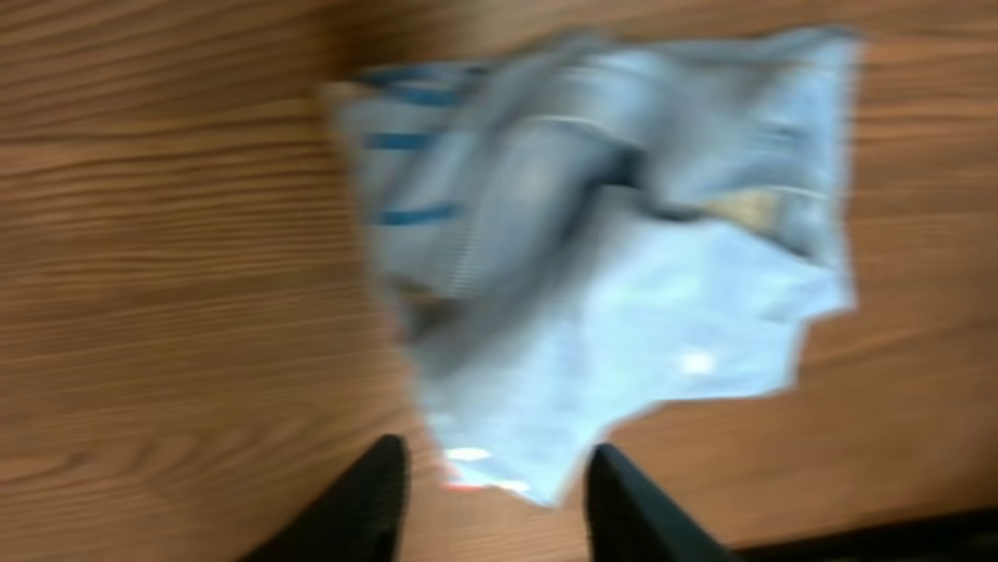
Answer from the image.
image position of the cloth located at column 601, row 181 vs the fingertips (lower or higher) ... higher
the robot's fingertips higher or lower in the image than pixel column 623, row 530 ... higher
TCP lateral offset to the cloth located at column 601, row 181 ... right 3.6 centimeters
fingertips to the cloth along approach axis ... 10.3 centimeters
